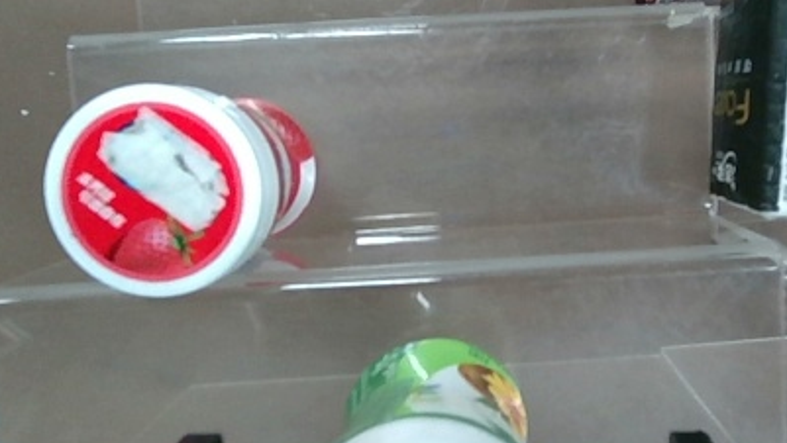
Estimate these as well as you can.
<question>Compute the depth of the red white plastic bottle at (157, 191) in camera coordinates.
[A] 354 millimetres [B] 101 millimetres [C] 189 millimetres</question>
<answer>[C] 189 millimetres</answer>
